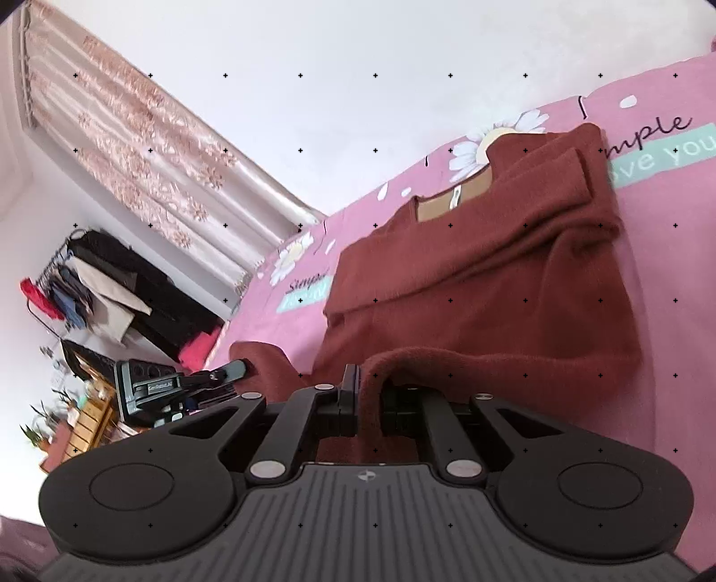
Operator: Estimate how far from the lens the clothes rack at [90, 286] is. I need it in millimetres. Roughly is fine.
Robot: The depth at the clothes rack at [90, 286] is 1331 mm.
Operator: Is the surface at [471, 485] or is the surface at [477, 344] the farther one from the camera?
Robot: In terms of distance to the camera, between the surface at [471, 485] and the surface at [477, 344] the larger belongs to the surface at [477, 344].
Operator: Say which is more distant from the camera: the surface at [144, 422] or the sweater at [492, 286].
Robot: Out of the surface at [144, 422] and the sweater at [492, 286], the one further from the camera is the surface at [144, 422].
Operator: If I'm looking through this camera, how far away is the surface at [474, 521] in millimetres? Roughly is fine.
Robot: The camera sees the surface at [474, 521] at a depth of 44 mm.
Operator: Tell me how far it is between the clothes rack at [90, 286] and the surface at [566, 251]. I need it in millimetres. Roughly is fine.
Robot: The estimated distance from the surface at [566, 251] to the clothes rack at [90, 286] is 1974 mm.
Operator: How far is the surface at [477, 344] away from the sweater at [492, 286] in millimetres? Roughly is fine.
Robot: The surface at [477, 344] and the sweater at [492, 286] are 57 mm apart.
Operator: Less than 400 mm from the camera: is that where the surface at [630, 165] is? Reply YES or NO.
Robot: YES.
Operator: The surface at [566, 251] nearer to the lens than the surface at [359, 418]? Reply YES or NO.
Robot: NO.
